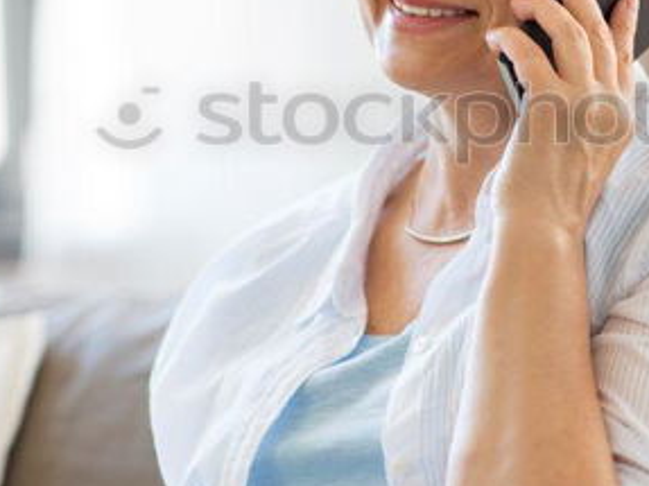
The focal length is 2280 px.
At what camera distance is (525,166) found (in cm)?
149

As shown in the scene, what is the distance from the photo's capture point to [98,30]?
11.4 feet

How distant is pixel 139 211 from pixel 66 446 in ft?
4.93

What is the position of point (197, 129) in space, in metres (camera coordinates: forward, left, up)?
(3.52, 0.20, 0.17)

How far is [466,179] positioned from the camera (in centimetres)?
174

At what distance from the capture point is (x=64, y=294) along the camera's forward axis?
7.31ft

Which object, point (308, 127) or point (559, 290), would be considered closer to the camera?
point (559, 290)

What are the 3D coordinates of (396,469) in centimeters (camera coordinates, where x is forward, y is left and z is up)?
(154, -5, -15)

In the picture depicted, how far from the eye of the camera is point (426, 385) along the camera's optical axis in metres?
1.54

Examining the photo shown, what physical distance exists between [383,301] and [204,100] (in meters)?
1.76

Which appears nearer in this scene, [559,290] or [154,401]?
[559,290]

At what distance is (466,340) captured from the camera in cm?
153

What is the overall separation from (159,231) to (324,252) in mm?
1734

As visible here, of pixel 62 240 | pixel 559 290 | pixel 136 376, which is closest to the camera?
pixel 559 290

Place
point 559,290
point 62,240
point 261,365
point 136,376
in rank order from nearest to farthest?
1. point 559,290
2. point 261,365
3. point 136,376
4. point 62,240

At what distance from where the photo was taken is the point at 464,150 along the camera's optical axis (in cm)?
174

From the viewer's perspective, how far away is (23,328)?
2137mm

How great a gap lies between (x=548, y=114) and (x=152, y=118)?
6.79 ft

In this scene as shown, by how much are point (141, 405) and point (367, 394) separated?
428 mm

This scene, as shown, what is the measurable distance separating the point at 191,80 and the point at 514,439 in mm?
2171

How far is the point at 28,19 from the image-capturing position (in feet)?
12.4

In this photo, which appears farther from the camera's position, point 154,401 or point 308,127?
point 308,127

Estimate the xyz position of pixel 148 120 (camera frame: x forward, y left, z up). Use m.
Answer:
(3.52, 0.27, 0.19)
